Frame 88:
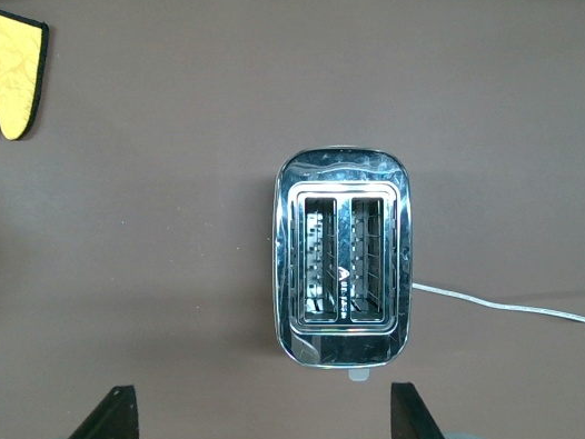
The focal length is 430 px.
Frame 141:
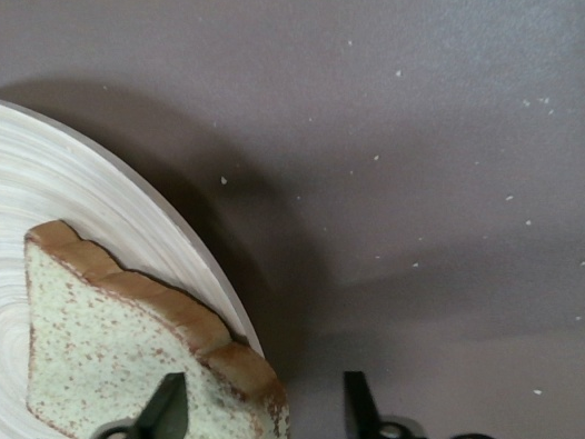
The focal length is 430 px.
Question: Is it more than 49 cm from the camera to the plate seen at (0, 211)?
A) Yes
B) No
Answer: B

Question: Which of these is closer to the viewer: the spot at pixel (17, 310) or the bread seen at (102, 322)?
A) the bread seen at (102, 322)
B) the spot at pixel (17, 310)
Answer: A

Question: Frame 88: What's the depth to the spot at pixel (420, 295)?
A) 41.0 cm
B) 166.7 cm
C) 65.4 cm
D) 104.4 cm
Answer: C

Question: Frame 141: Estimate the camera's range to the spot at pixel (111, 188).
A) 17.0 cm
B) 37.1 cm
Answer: A

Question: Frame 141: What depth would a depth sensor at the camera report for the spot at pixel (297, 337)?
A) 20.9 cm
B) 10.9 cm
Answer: A

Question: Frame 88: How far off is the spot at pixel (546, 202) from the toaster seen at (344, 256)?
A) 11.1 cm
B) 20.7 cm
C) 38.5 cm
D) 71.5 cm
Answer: C

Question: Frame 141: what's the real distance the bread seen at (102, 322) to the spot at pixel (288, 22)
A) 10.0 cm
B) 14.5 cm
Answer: B

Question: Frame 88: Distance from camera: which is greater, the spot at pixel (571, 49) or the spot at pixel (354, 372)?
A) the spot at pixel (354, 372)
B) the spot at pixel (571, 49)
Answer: B

